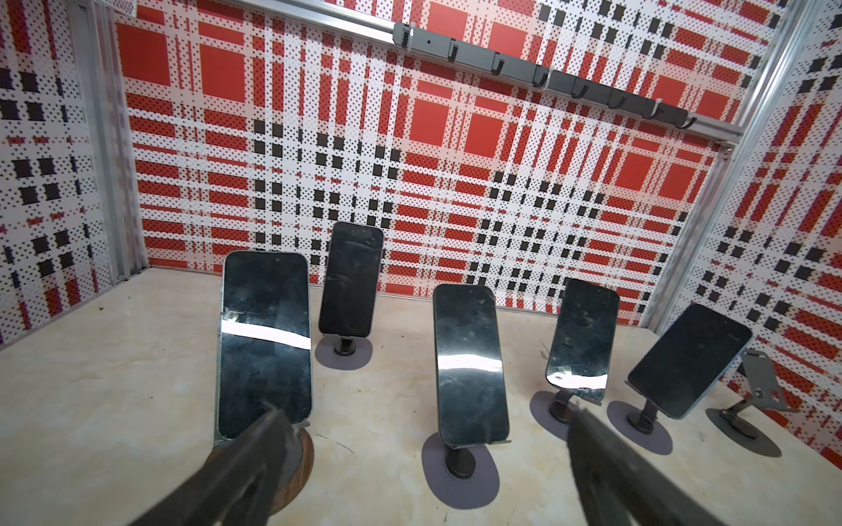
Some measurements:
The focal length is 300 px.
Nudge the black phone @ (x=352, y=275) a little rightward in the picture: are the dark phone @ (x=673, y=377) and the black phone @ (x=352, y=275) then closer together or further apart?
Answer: Closer together.
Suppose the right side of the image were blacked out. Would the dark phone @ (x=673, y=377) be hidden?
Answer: Yes.
